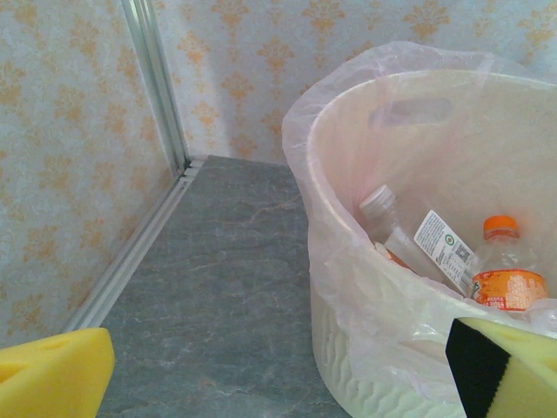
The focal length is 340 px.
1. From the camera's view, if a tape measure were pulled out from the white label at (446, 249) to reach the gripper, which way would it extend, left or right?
Left
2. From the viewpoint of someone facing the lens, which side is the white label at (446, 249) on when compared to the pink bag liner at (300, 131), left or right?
Left
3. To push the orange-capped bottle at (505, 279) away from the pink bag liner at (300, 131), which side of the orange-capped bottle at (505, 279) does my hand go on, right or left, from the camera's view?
Left
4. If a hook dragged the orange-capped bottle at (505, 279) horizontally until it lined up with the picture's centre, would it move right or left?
Left
